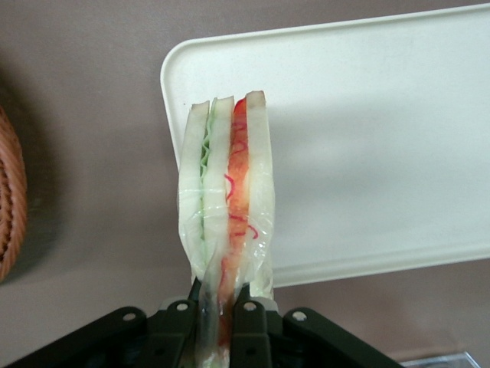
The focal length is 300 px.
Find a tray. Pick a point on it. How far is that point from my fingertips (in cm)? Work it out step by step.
Where the fingertips would meet: at (225, 283), depth ≈ 16.3 cm
Tray: at (378, 101), depth ≈ 29.1 cm
Ahead = object depth - fingertip depth = 29.1 - 16.3 = 12.8 cm
Right of the fingertips ≈ 14.1 cm
Down from the fingertips ≈ -13.7 cm
Straight-line distance = √(ahead² + right² + down²) = √(12.8² + 14.1² + (-13.7)²) = 23.5 cm
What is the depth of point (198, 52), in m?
0.264
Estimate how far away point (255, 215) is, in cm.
14.5
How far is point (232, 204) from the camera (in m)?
0.148
